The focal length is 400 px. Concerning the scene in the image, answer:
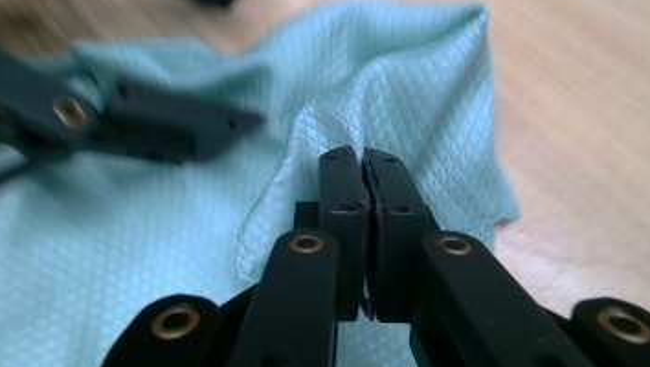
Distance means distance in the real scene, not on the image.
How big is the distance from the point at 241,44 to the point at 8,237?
9.1cm

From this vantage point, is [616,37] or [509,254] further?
[616,37]

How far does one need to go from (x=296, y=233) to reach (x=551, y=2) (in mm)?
138

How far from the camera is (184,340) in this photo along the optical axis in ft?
0.171

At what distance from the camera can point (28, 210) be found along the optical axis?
11.3 cm

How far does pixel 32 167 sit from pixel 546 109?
146 mm

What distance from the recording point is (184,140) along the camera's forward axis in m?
0.107

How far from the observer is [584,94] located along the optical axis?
13.3 cm

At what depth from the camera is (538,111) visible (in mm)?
131

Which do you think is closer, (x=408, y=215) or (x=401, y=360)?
(x=408, y=215)

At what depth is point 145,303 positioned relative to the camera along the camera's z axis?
0.341ft

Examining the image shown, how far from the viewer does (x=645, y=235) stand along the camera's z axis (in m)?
0.119

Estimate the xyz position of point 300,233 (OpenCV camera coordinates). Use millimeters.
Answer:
(-4, 9, 71)

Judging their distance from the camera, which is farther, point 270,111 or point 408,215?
point 270,111

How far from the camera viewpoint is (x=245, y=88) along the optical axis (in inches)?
3.99

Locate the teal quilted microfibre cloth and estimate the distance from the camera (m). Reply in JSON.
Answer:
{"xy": [395, 66], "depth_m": 0.092}

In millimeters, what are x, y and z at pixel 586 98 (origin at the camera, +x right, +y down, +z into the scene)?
(88, -29, 133)
